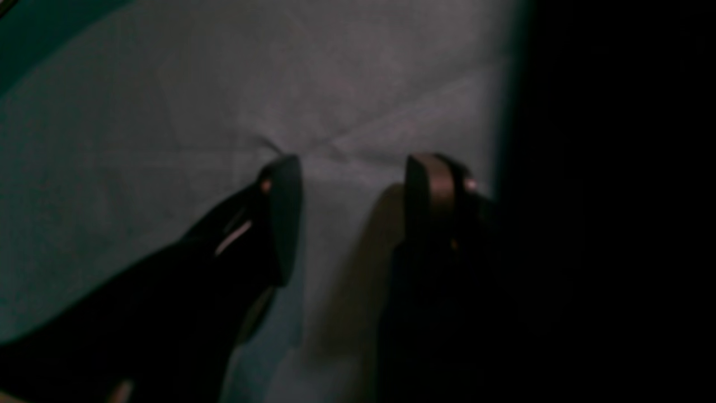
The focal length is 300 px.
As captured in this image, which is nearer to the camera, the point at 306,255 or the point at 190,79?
the point at 306,255

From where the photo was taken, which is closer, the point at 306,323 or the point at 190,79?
the point at 306,323

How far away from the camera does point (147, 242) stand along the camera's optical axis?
129mm

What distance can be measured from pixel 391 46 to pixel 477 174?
7.5cm

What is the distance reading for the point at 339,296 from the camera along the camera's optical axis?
0.109 metres

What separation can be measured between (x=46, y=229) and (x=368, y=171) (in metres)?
0.154

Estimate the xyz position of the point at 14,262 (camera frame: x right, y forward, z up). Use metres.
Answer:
(-0.162, 0.137, -0.027)

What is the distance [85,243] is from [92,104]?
3.09 inches

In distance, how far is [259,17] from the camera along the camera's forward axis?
0.526 feet

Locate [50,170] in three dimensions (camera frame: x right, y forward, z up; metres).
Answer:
(-0.159, 0.151, 0.017)

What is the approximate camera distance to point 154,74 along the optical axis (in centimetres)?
16.0

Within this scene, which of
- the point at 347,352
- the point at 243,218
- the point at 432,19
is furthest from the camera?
the point at 432,19

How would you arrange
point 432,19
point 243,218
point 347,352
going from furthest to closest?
1. point 432,19
2. point 347,352
3. point 243,218

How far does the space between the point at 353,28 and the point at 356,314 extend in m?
0.131

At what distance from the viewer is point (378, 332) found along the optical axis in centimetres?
10.1

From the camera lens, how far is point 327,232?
118 mm

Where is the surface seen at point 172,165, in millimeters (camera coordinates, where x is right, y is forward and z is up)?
(-89, 140, 18)

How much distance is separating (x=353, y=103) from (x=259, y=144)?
0.148 feet

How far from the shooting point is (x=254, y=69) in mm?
150

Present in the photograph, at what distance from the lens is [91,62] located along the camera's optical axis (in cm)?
17.2

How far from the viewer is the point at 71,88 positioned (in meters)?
0.168

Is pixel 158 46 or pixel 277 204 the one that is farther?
pixel 158 46
